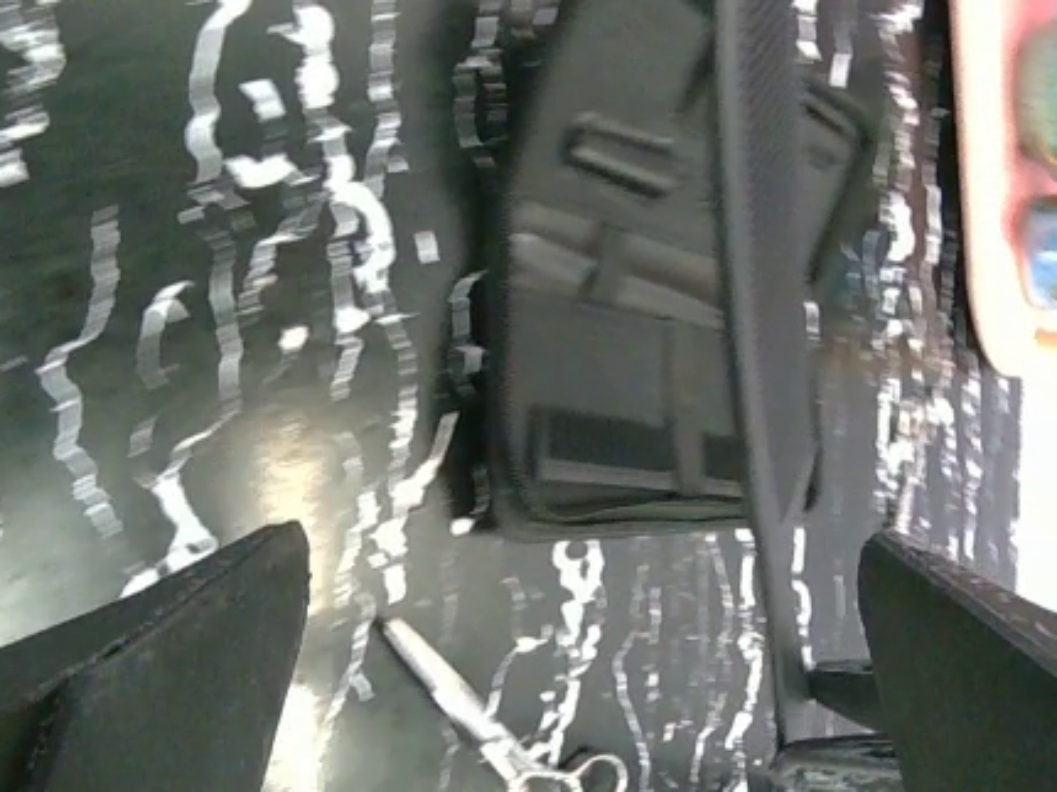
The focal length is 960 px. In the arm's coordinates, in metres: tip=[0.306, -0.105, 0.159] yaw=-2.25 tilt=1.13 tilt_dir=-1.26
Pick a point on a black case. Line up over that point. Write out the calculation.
Black case: pixel (605, 392)
Spot straight below the gripper: (139, 492)
Gap right in the picture ≈ 0.175 m
Gap up in the picture ≈ 0.031 m
Picture right, in the arm's axes = (cos(yaw), sin(yaw)) = (cos(-2.25), sin(-2.25)) = (-0.628, -0.778)
Picture up, in the arm's axes = (-sin(yaw), cos(yaw)) = (0.778, -0.628)
Move = gap right × picture right + gap up × picture up = 0.175 × (-0.628, -0.778) + 0.031 × (0.778, -0.628) = (-0.086, -0.156) m
New position = tip + move = (0.306, -0.105) + (-0.086, -0.156) = (0.220, -0.261) m
Length of the move = √((-0.086)² + (-0.156)²) = 0.178 m
Lined up to begin with (within 0.02 m)? 0.178 ≥ 0.02, so no
